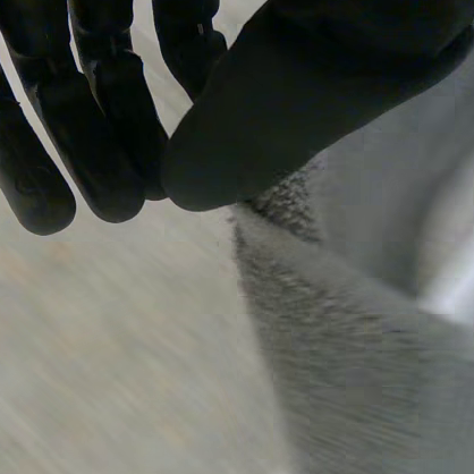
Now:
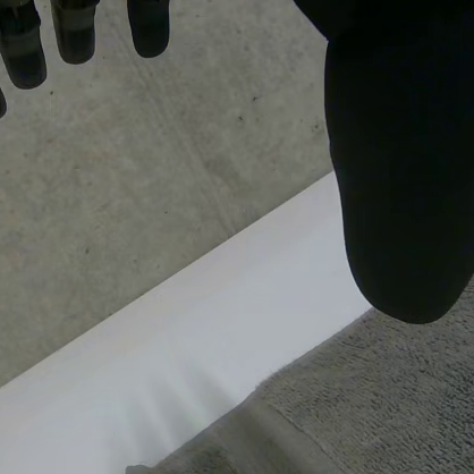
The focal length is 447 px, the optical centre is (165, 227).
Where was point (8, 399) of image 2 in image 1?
out of view
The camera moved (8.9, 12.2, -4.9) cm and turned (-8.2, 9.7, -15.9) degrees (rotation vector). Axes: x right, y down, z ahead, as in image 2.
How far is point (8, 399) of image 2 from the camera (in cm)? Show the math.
In image 1: out of view, so can't triangulate
Estimated depth ≈ 56.7 cm
